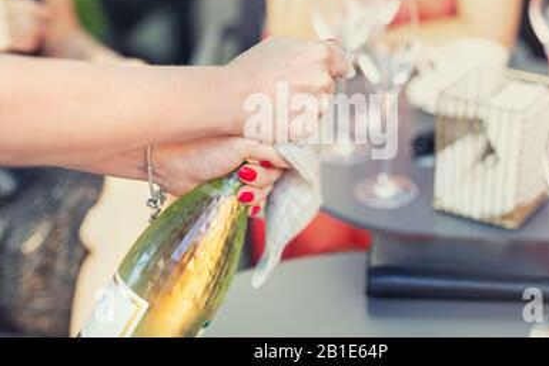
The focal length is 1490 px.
Question: Which of the orange dress at pixel (429, 9) or the silver bracelet at pixel (154, 190) is the shorter distance from the camera?
A. the silver bracelet B. the orange dress
Answer: A.

Question: how wide is the champagne bottle at pixel (176, 268), more than 3 centimeters?
A. Yes B. No
Answer: A.

Question: In three-dimensional space, how far apart are the silver bracelet at pixel (154, 190) and the black wallet at pixel (462, 269)?
A. 58 centimeters B. 26 centimeters C. 18 centimeters D. 39 centimeters
Answer: B.

